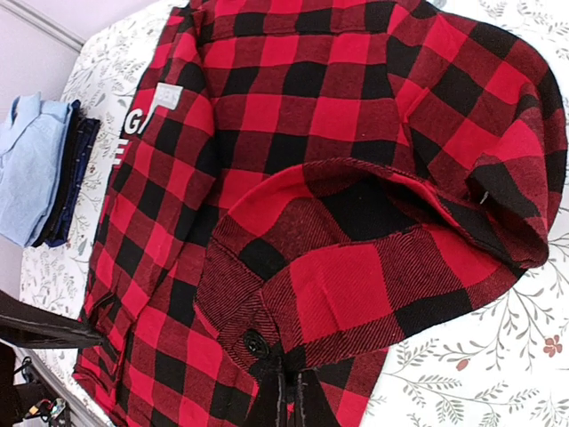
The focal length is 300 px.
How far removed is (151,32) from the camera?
1.359 ft

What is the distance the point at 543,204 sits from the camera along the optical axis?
4.80 inches

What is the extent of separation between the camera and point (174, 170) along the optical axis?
0.979ft

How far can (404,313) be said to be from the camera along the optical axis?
0.095 m

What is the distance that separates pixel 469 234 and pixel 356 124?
15.6cm

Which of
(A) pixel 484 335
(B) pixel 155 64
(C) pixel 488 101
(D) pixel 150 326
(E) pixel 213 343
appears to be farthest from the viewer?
(B) pixel 155 64

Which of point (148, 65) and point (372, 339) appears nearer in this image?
point (372, 339)

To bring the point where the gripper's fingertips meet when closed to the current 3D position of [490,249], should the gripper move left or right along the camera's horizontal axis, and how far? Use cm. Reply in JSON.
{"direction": "right", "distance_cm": 9.1}

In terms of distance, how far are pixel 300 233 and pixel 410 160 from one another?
14.4cm

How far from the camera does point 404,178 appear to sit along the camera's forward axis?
12.1cm

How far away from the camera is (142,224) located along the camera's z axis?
1.032ft

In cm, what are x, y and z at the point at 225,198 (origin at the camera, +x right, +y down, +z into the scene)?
(-5.7, -1.2, 28.0)

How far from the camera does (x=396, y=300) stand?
3.81 inches

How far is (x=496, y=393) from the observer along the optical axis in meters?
0.166

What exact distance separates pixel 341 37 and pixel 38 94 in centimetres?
47.1

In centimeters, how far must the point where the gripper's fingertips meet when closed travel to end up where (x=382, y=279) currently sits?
4.4

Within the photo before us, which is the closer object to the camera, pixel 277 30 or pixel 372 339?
pixel 372 339

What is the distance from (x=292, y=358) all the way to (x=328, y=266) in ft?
0.103

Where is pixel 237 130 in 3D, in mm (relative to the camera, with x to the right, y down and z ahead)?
(-48, -82, 294)

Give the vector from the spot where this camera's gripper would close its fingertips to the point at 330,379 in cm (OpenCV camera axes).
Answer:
(3.4, 8.2, 12.3)

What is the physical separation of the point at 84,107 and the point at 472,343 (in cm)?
65.3

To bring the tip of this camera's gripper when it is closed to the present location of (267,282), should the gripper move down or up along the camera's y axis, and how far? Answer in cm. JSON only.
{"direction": "up", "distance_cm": 2.9}

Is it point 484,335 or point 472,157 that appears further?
point 472,157

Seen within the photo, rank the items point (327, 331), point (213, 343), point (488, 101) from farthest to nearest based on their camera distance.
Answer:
1. point (213, 343)
2. point (488, 101)
3. point (327, 331)

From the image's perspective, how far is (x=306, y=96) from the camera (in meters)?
0.269

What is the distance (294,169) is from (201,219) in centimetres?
18.6

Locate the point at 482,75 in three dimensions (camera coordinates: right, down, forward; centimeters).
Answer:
(16.9, -11.8, 20.5)
